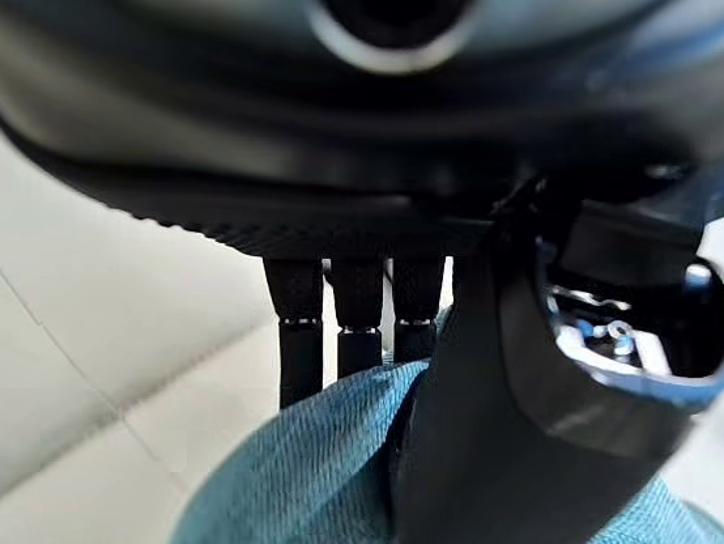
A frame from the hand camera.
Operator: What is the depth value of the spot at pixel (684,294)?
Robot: 6.2cm
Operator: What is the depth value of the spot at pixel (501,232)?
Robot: 6.1cm
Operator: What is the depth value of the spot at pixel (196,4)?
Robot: 4.7cm
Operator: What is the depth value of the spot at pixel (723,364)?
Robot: 5.5cm
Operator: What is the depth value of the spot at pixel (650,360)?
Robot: 5.2cm
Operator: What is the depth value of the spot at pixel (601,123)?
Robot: 5.0cm
